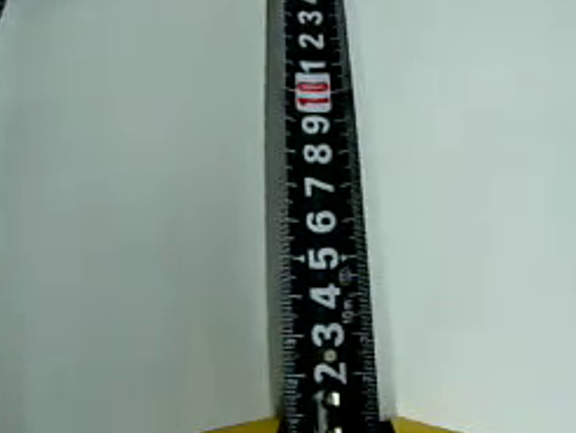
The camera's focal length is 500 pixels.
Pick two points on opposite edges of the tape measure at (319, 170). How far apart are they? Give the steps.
Real size ≈ 2.2 cm
Edge pixels: (277, 174), (359, 168)
Apparent size = sqrt((359 - 277)^2 + (174 - 168)^2) = 82 px
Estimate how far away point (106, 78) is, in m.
0.164
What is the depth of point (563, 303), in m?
0.138
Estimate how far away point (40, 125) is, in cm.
15.7
